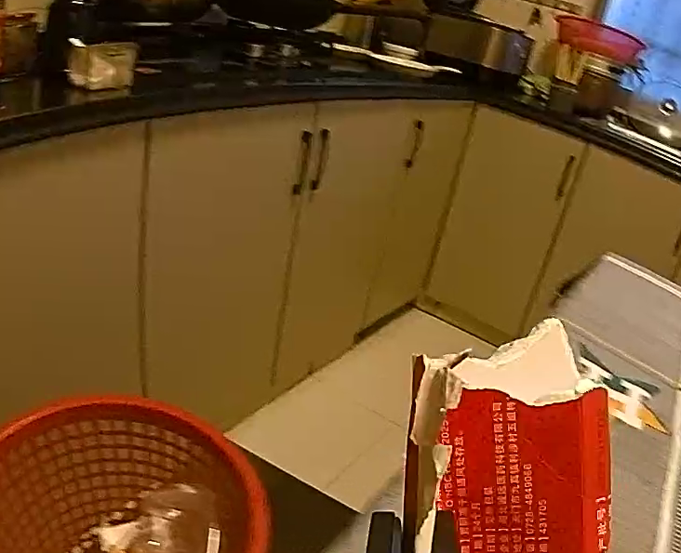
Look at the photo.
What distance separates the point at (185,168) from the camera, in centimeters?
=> I'd say 86.1 cm.
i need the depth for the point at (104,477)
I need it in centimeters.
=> The point at (104,477) sits about 39.3 cm away.
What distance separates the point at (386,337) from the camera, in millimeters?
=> It's 1765 mm away.
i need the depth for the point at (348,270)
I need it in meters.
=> Somewhere near 1.455 m.
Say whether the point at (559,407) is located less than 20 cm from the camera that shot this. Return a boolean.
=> true
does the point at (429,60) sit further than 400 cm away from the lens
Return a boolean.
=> false
